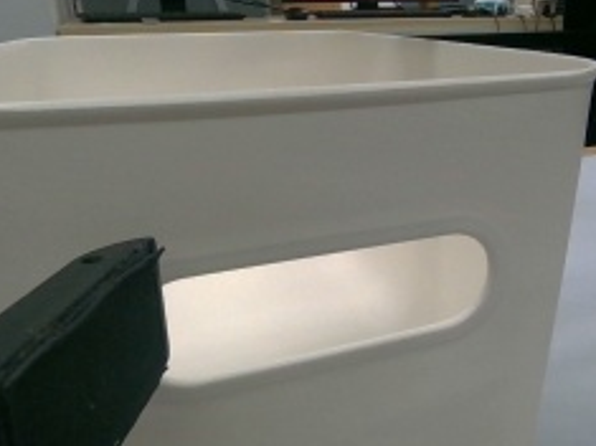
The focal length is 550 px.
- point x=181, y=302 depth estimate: 323 millimeters
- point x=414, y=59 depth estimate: 255 millimeters
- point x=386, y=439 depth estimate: 148 millimeters
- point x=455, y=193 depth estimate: 124 millimeters
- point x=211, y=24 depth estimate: 1493 millimeters
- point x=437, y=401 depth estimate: 148 millimeters
